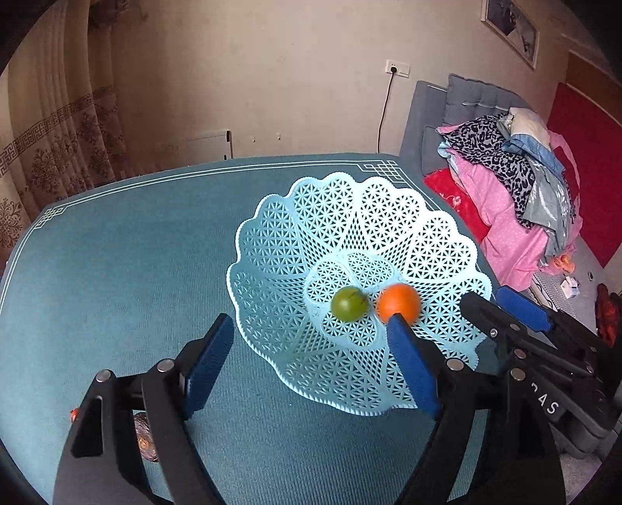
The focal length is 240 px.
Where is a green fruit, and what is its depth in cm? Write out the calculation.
Pixel: (348, 304)
Edge pixels: (336, 317), (362, 291)
Span in pixels = sqrt((362 - 336)**2 + (317 - 291)**2) = 37 px
Physical span ~ 3.0 cm
Distance from the camera = focal length * physical span / span in pixels = 240 * 3.0 / 37 = 19.5 cm
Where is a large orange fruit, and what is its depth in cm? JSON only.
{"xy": [400, 298], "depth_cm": 18.2}
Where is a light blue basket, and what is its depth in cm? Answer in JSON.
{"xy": [338, 232], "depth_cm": 24.8}
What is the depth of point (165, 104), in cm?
88.0
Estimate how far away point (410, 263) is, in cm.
23.5
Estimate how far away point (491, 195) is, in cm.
92.1
